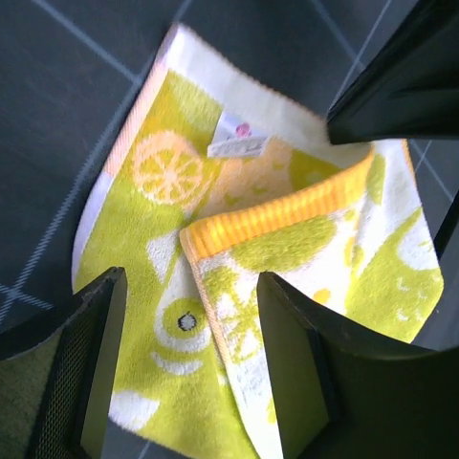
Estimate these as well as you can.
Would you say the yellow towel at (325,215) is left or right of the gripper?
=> right
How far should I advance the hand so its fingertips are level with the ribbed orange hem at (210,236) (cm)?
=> approximately 3.7 centimeters
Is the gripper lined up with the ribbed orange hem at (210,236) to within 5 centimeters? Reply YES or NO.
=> YES
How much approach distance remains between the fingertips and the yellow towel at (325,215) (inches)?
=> approximately 1.7 inches
